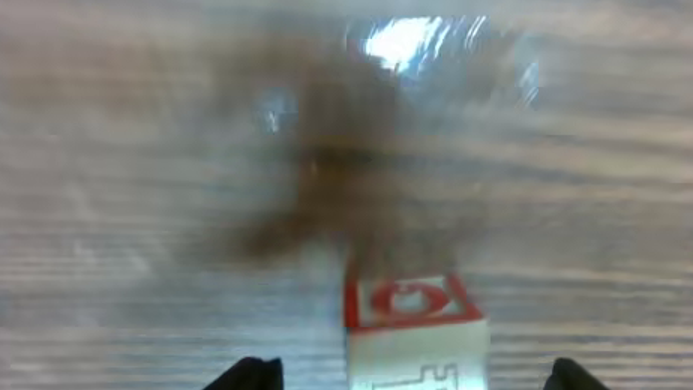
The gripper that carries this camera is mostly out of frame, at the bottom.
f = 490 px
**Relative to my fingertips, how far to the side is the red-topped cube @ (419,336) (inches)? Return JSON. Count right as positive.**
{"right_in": 0.2}

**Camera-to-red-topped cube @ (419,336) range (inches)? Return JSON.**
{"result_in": 3.8}

